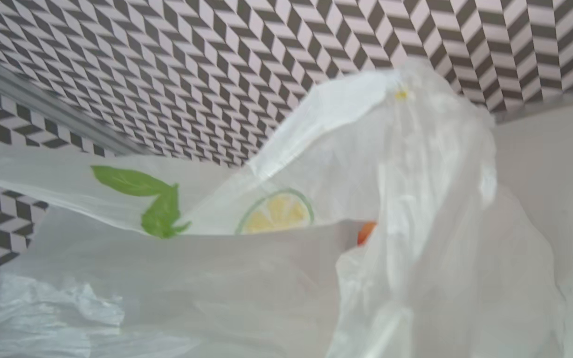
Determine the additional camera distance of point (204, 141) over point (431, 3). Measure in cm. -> 39.8 centimetres
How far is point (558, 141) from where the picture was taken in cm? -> 30.5 centimetres
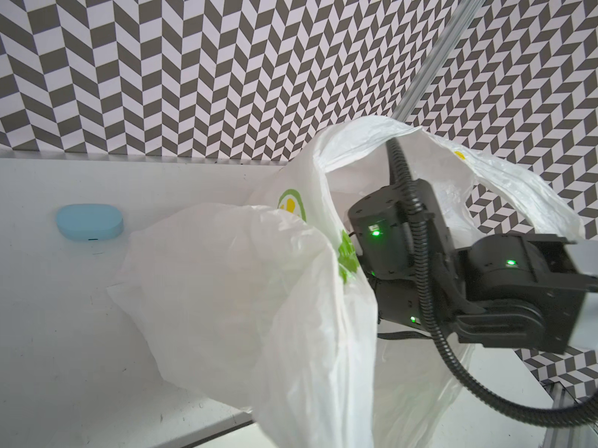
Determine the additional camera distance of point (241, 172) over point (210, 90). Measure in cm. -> 8.4 centimetres
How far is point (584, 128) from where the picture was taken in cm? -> 43.9 centimetres
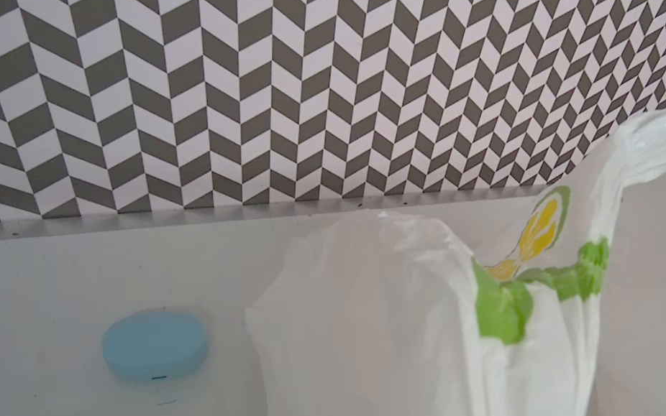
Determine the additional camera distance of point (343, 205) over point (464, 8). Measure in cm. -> 8.8 centimetres
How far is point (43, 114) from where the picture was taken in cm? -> 42.6 centimetres
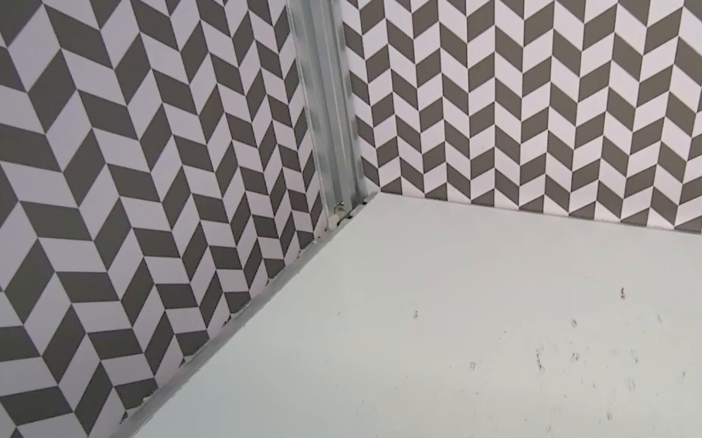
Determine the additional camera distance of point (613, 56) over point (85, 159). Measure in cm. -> 5.5 centimetres
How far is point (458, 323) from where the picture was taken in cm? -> 34.0 centimetres
